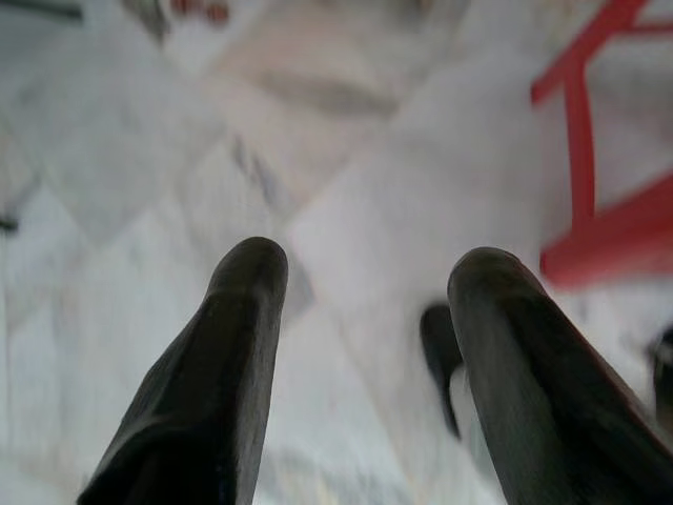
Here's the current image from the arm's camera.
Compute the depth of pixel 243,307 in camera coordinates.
Close to 0.074 meters.
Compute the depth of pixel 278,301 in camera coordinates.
Close to 0.097 meters.
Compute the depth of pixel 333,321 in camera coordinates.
Close to 0.659 meters.
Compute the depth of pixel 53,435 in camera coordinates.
Close to 0.701 meters.
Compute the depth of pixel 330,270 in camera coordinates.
Close to 0.672 meters.
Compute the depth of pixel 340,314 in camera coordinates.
Close to 0.659 meters.
